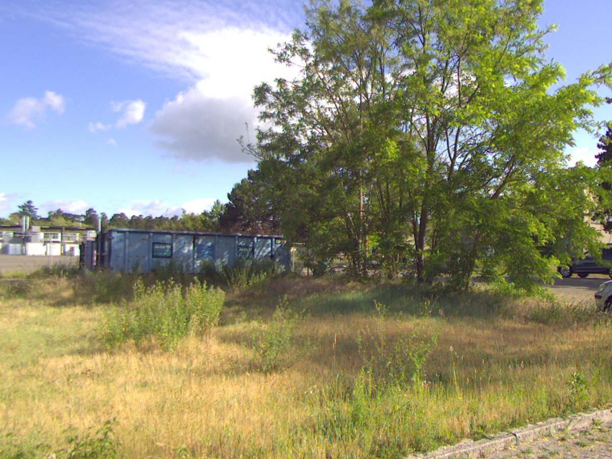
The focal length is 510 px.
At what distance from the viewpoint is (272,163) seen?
49.3 ft

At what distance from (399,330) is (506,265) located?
183 inches

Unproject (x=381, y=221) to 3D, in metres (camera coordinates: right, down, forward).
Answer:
(2.10, -0.22, 13.82)

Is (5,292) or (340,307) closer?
(340,307)

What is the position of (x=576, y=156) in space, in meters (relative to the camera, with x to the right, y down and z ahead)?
(7.06, -1.83, 12.69)

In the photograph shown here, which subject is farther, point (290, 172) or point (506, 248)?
point (290, 172)

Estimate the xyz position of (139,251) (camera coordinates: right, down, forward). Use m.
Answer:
(-5.42, 0.69, 17.06)

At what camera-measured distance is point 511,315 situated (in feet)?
32.8

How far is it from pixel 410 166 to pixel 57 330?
7.51 metres

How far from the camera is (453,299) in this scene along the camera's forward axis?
37.2ft

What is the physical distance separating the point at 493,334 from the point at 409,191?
6.50 m

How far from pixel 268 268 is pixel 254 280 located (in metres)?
3.44

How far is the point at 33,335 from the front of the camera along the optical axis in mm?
8013

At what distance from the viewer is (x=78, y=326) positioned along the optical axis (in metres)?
8.72

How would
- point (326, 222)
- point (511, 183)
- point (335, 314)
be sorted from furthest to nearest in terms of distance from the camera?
point (326, 222) > point (511, 183) > point (335, 314)

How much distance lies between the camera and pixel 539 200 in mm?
11966

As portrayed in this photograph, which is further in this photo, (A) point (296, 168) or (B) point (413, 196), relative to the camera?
(A) point (296, 168)

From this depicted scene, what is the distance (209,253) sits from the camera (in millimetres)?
18260

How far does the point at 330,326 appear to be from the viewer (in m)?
8.72

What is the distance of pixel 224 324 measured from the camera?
8957 mm

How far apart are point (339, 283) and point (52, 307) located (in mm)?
6718

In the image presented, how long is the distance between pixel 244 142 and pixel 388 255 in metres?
7.19

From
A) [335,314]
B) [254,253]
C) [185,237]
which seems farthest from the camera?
[254,253]
